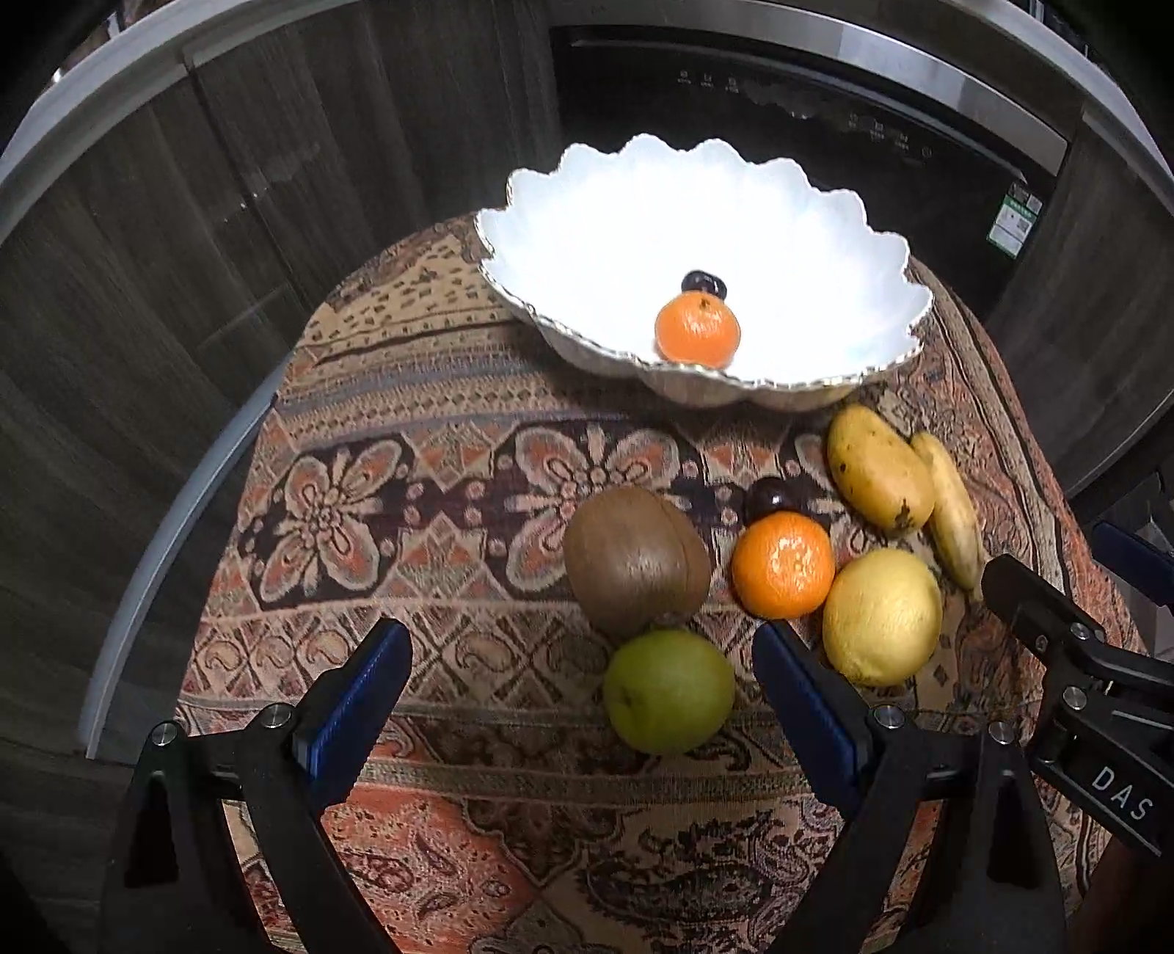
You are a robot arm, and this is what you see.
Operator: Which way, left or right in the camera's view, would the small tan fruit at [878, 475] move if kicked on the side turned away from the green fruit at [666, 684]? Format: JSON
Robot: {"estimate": "left"}
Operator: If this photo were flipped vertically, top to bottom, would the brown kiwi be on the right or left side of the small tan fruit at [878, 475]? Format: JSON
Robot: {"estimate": "left"}
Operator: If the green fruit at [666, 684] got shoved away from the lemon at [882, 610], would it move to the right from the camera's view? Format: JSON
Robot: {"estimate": "no"}
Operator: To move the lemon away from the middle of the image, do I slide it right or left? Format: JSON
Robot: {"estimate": "right"}
